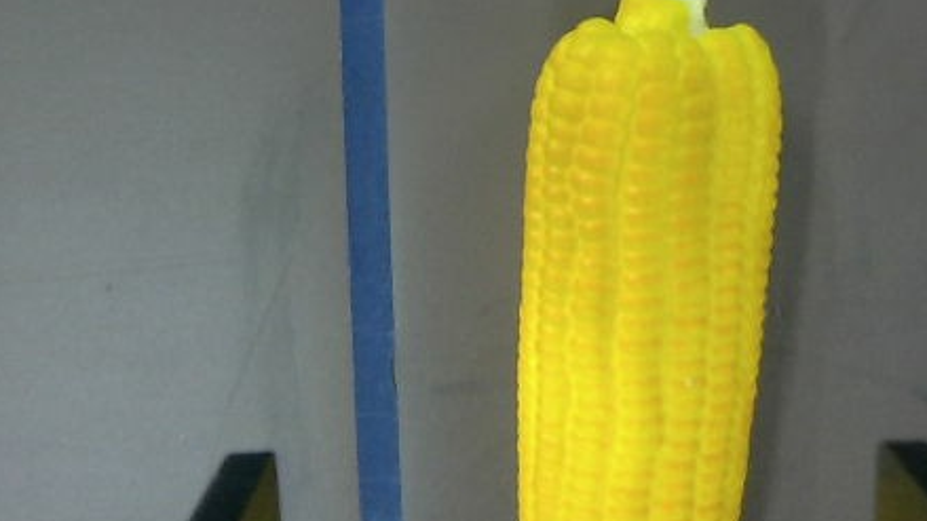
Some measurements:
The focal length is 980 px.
Q: Would you say the corn near column 655, row 108 is left or right of the gripper?
(A) left (B) right
A: (B) right
Q: How far is the corn near column 655, row 108 beyond where the jaws currently end, along the gripper axis?
(A) 1.2 cm (B) 2.4 cm (C) 4.6 cm (D) 8.8 cm
A: (B) 2.4 cm
Q: In image space from the wrist cam, does the gripper go up or down toward the corn near column 655, row 108?
(A) down (B) up
A: (B) up
